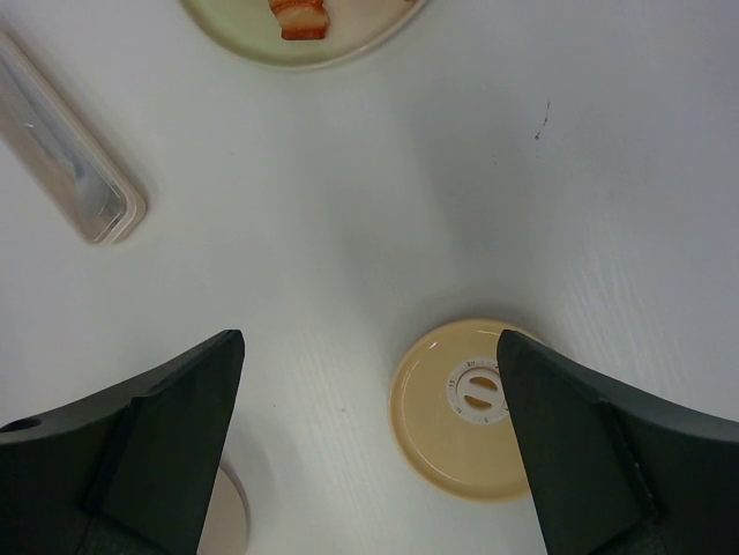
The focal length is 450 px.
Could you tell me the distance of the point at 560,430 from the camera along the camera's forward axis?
0.102 metres

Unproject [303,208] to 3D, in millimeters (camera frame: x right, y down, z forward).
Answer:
(-48, -49, 304)

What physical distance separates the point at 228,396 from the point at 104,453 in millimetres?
61

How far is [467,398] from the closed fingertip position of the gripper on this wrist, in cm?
15.3

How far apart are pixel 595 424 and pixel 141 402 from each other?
0.288 ft

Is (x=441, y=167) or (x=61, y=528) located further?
(x=441, y=167)

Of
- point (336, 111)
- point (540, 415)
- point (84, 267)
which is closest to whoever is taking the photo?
point (540, 415)

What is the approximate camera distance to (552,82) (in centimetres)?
26.6

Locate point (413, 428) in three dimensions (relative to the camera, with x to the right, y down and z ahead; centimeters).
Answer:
(2.5, 9.3, 28.9)

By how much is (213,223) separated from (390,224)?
0.419 ft

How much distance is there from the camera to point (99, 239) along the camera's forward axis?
0.313m

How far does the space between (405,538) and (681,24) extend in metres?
0.355

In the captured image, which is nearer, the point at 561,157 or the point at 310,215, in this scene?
the point at 561,157

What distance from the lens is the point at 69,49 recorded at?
1.096 feet

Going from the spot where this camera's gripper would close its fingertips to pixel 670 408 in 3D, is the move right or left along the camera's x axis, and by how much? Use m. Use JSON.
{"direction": "right", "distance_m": 0.057}

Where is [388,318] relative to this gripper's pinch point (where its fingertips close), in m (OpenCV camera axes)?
(0.011, 0.004, 0.148)

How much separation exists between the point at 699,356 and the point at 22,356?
1.597 feet

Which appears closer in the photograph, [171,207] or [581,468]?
[581,468]

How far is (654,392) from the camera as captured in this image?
265 millimetres

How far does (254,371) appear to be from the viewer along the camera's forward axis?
32.0cm

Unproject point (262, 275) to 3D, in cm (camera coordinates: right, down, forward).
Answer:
(-7.7, -0.5, 31.4)

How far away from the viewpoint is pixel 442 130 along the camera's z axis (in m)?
0.281

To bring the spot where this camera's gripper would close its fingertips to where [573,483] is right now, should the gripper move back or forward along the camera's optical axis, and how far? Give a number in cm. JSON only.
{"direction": "back", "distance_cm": 5.3}

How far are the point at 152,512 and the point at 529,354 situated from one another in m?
0.096

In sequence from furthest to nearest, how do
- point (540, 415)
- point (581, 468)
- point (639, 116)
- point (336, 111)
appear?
point (336, 111), point (639, 116), point (540, 415), point (581, 468)

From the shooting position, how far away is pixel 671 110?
25.3 centimetres

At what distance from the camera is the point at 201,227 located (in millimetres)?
321
